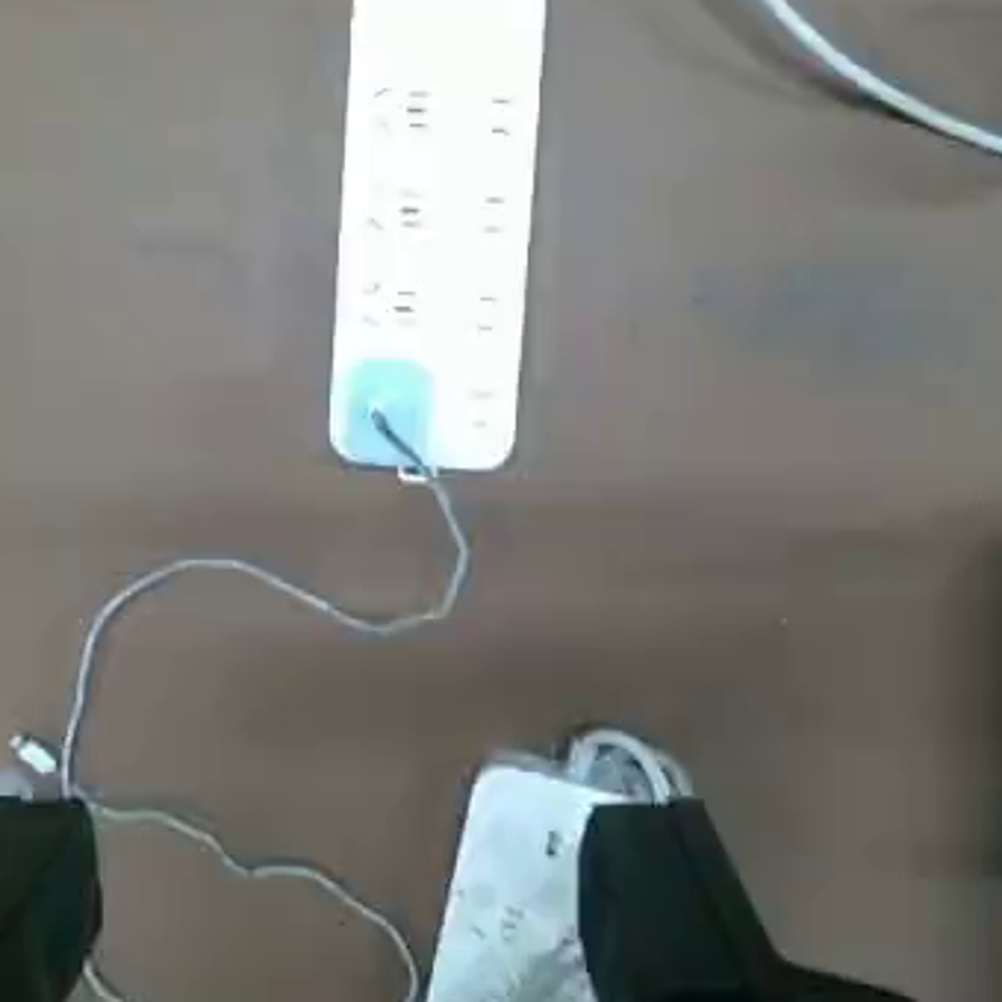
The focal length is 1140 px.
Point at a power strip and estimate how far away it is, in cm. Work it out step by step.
Pixel: (446, 33)
Edges: (343, 210), (529, 221)
Apparent span = sqrt((529 - 343)**2 + (221 - 210)**2) = 186 px
Physical span ~ 7.9 cm
Depth = focal length * physical span / apparent span = 1140 * 7.9 / 186 = 48.4 cm
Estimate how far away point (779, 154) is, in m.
0.507
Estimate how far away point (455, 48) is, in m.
0.480
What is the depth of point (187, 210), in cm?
50.3
